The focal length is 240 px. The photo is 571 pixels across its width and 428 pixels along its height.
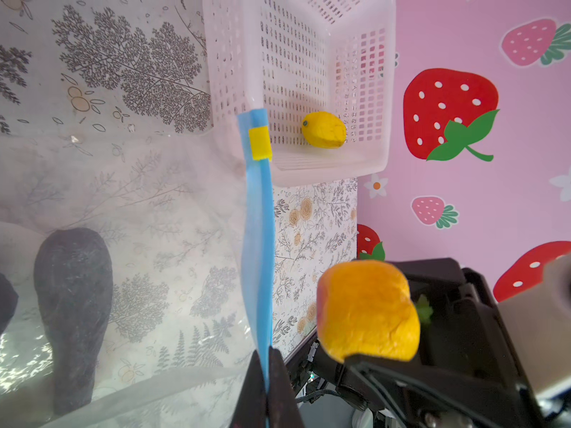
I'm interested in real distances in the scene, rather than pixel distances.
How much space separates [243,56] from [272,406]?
0.624 feet

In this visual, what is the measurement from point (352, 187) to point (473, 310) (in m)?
0.458

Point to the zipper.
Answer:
(258, 241)

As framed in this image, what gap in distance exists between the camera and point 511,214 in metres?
0.522

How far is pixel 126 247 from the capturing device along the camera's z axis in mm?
206

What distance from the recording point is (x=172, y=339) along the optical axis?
247mm

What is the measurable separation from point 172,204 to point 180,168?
35 mm

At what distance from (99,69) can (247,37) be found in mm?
122

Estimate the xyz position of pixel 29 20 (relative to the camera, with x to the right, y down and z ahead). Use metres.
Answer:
(-0.170, -0.121, 0.152)

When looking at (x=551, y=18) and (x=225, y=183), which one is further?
(x=551, y=18)

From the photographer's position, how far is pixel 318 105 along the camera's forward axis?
443 mm

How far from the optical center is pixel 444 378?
12.9 cm

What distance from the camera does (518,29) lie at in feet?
1.567

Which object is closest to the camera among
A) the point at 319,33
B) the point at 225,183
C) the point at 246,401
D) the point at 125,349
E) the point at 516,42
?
the point at 246,401

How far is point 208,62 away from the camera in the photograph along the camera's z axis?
10.13 inches

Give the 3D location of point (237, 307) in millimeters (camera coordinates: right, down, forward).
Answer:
(-67, 121, 322)

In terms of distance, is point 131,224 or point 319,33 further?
point 319,33

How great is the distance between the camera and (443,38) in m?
0.538
